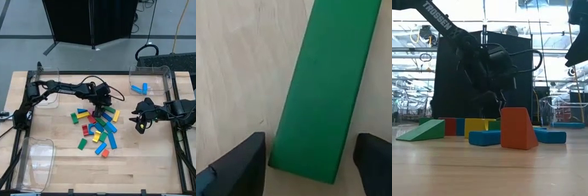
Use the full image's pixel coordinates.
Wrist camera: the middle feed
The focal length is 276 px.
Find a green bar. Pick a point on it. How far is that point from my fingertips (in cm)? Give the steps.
Where the fingertips would meet: at (314, 149), depth ≈ 11.0 cm
Green bar: at (325, 77), depth ≈ 9.9 cm
Ahead = object depth - fingertip depth = 9.9 - 11.0 = -1.1 cm
Right of the fingertips ≈ 0.3 cm
Down from the fingertips ≈ -2.7 cm
Straight-line distance = sqrt(ahead^2 + right^2 + down^2) = sqrt((-1.1)^2 + 0.3^2 + (-2.7)^2) = 2.9 cm
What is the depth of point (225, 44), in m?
0.114
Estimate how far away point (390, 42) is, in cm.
10.9
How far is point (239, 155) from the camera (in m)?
0.083
